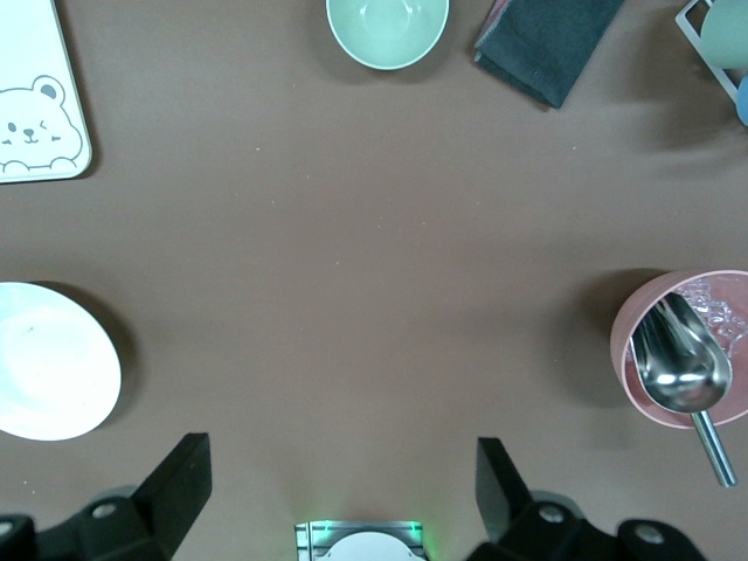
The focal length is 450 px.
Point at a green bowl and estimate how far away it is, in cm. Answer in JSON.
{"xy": [386, 34], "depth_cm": 49.4}
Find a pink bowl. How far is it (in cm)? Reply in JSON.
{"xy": [728, 285], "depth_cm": 54.7}
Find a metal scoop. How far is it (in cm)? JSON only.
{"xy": [684, 368], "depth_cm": 53.3}
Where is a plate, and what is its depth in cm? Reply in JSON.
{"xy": [61, 374], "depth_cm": 60.3}
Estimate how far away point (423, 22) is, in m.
0.49
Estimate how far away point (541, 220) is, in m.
0.56
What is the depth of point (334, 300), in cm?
58.9
